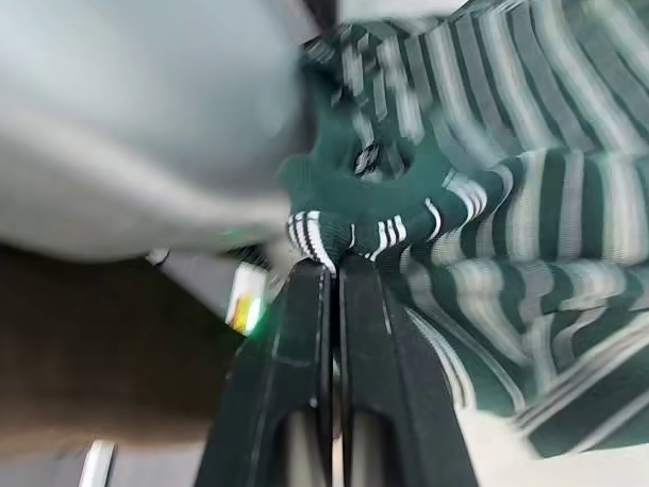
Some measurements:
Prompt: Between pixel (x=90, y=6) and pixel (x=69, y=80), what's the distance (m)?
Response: 0.027

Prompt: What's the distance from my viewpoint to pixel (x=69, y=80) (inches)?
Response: 4.5

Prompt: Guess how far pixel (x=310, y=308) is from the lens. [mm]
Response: 66

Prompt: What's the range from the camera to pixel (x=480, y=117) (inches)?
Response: 8.2

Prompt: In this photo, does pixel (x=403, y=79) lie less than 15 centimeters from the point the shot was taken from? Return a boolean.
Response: False

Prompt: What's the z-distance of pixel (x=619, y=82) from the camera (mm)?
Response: 181

